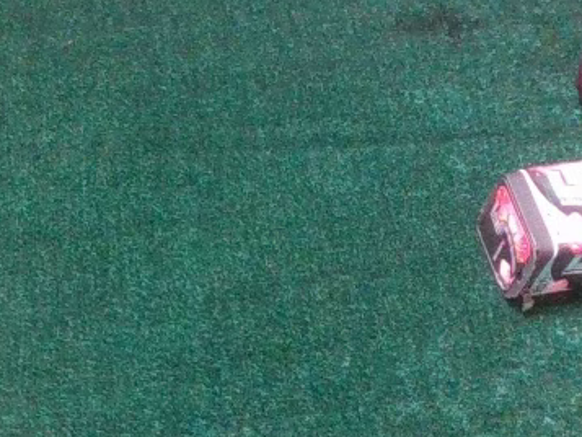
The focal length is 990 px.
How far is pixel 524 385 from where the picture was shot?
1.207ft

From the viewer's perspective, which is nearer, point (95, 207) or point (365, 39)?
point (95, 207)

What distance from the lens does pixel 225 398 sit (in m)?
0.346

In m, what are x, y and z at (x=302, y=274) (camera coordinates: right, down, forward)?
(0.004, 0.021, 0.376)

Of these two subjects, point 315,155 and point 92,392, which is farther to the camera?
point 315,155

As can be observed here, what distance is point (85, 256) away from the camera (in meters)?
0.366

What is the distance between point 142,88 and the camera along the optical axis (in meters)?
0.413

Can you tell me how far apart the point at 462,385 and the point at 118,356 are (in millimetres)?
126

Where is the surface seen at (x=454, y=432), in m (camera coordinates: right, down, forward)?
(0.058, 0.076, 0.353)

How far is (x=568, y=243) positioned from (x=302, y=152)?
112mm

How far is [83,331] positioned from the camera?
350 millimetres

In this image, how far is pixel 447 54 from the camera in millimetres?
450

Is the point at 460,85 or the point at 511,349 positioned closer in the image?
the point at 511,349

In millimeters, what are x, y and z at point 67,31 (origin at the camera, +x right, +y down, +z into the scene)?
(-95, -80, 423)

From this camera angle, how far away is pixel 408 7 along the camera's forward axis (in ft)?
1.517

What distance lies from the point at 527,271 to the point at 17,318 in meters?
0.186

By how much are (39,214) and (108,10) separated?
10.9 cm

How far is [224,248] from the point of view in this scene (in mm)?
377

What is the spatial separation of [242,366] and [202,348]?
0.016 m

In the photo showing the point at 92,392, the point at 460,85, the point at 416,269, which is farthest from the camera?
the point at 460,85

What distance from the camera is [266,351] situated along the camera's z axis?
1.172 ft

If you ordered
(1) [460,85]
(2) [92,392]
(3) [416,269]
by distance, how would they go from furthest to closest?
(1) [460,85] > (3) [416,269] > (2) [92,392]

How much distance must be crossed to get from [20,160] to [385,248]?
147mm
